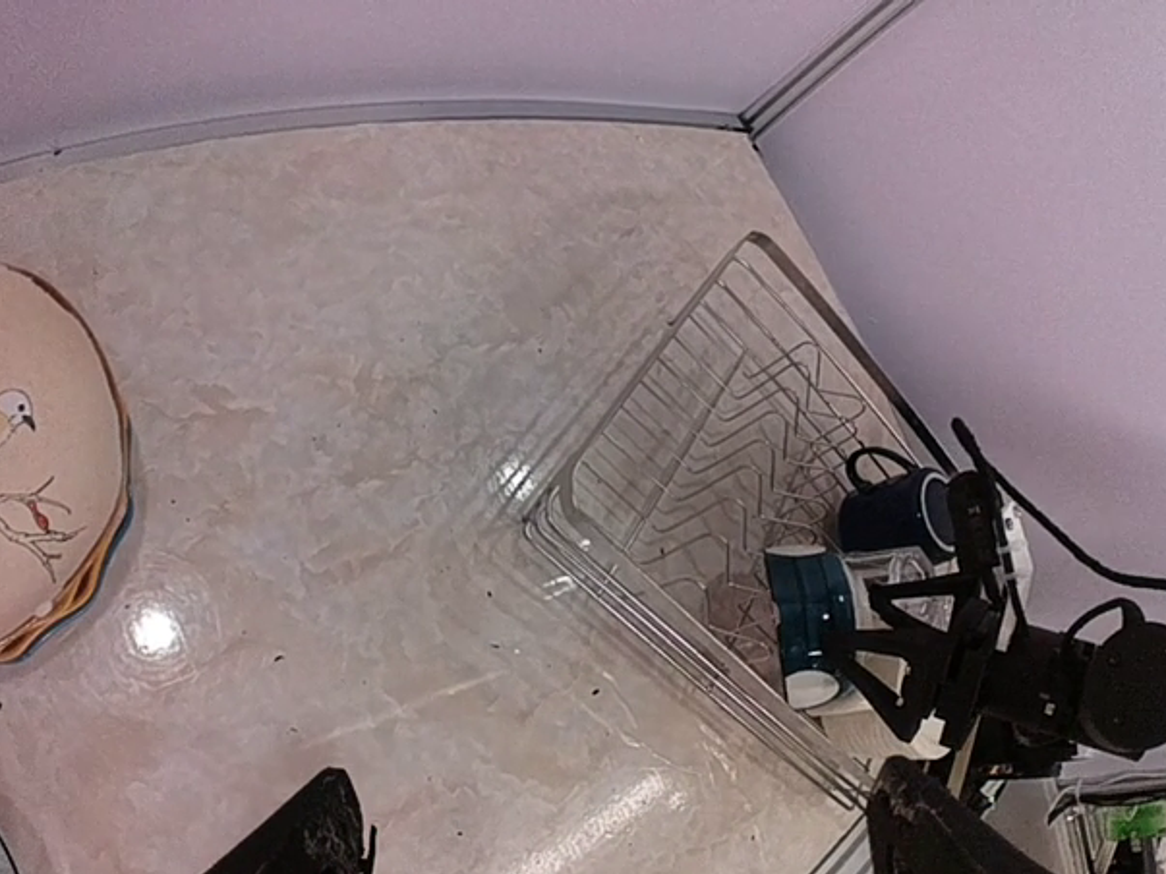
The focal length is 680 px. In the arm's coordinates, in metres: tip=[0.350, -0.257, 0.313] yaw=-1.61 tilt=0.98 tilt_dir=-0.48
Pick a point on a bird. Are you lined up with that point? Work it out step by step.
Bird: pixel (12, 401)
Spot straight below the gripper: (316, 743)
Offset right in the image ≈ -0.191 m
Offset up in the image ≈ 0.141 m
Image right, in the arm's axes = (cos(yaw), sin(yaw)) = (cos(-1.61), sin(-1.61)) = (-0.039, -0.999)
Image up, in the arm's axes = (-sin(yaw), cos(yaw)) = (0.999, -0.039)
Move = offset right * image right + offset up * image up = -0.191 * (-0.039, -0.999) + 0.141 * (0.999, -0.039) = (0.148, 0.185) m
Target = tip + move = (0.350, -0.257) + (0.148, 0.185) = (0.498, -0.072) m
Length of the move = sqrt(0.148^2 + 0.185^2) = 0.237 m
Lined up (within 0.02 m)? 0.237 >= 0.02, so no
